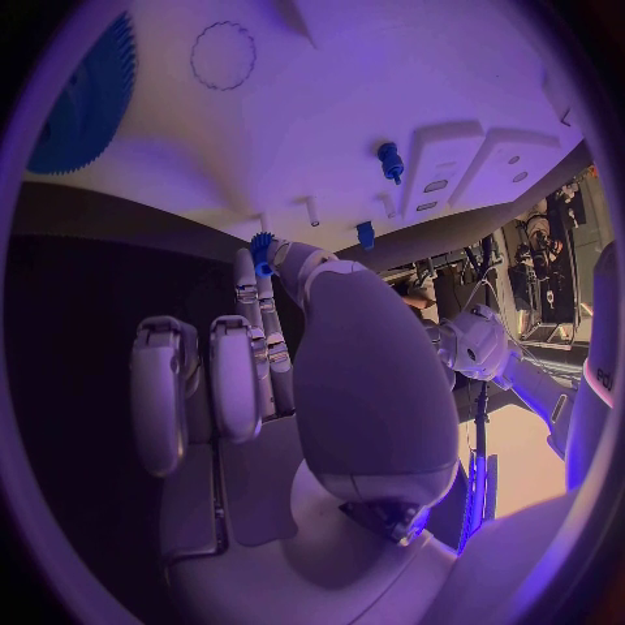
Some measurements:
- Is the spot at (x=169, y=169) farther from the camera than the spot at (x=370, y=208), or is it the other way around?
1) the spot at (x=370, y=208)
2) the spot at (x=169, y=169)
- 1) the spot at (x=370, y=208)
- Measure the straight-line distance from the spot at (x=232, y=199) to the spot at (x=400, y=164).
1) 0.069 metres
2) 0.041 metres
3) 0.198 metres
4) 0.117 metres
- 4) 0.117 metres
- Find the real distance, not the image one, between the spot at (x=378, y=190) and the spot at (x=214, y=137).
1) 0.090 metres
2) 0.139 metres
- 2) 0.139 metres
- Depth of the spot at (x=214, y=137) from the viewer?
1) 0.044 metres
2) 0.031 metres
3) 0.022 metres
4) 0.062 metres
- 4) 0.062 metres
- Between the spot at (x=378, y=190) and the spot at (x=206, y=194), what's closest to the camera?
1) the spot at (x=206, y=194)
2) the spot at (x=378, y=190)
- 1) the spot at (x=206, y=194)
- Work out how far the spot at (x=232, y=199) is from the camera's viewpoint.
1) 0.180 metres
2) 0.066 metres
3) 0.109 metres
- 3) 0.109 metres
